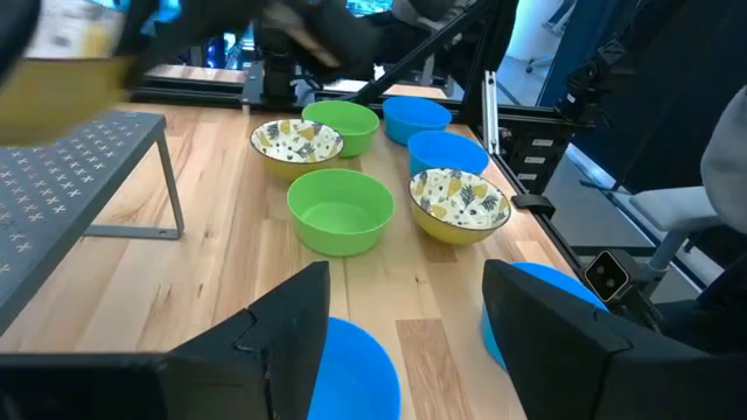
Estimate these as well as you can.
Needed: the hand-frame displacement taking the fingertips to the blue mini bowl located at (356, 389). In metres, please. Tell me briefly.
Approximately 0.027 m left, 0.184 m down and 0.143 m forward.

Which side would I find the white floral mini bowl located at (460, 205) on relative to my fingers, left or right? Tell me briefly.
Right for the white floral mini bowl located at (460, 205).

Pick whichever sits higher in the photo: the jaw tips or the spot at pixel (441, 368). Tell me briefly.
In the photo, the jaw tips appear higher than the spot at pixel (441, 368).

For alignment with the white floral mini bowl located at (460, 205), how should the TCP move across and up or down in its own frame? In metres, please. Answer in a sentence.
The in-plane displacement from the gripper axis to the white floral mini bowl located at (460, 205) amounts to 0.099 m right and 0.105 m down.

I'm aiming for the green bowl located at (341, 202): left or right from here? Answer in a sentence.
The answer is left.

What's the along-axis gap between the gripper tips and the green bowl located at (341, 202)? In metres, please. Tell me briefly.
Around 0.359 m to go.

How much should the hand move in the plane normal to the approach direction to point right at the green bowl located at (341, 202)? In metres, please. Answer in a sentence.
To center the green bowl located at (341, 202) on the tool axis, the gripper moves 0.055 m left and 0.095 m down.

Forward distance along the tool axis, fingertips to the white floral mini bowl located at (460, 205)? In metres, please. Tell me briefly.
0.376 m from the fingertips.

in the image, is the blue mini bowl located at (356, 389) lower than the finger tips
Yes.

